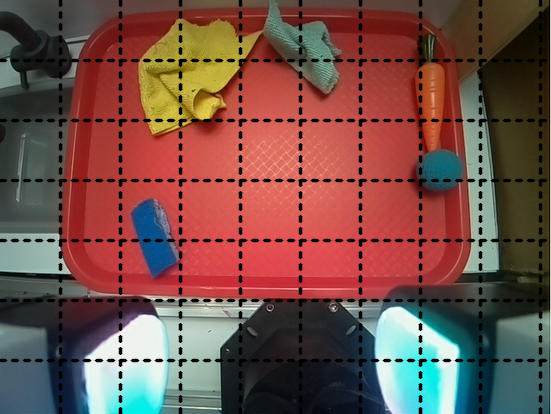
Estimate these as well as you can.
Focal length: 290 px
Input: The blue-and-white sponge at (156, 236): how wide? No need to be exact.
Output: roughly 0.03 metres
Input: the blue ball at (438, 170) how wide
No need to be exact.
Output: I'd put it at 0.04 metres.
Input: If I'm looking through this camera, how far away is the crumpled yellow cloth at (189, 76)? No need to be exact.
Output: I'd estimate 0.30 metres.
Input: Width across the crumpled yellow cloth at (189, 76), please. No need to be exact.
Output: 0.09 metres, roughly.
